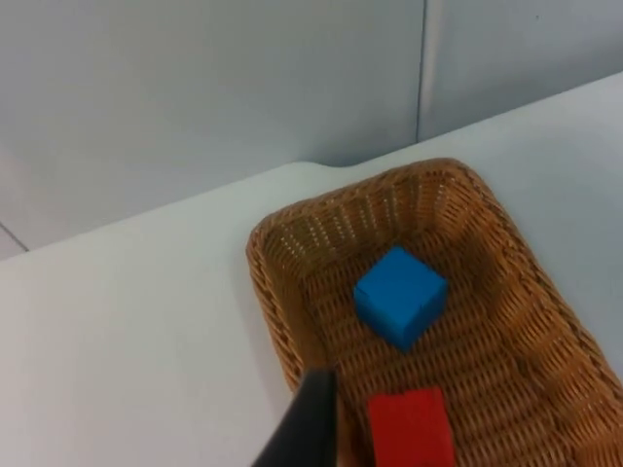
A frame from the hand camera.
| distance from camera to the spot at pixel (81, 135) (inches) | 19 |
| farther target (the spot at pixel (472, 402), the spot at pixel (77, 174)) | spot at pixel (77, 174) |
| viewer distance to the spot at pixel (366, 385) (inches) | 18 |
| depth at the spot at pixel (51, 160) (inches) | 19 |
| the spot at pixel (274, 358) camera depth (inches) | 19 |
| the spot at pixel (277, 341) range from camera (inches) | 17 |
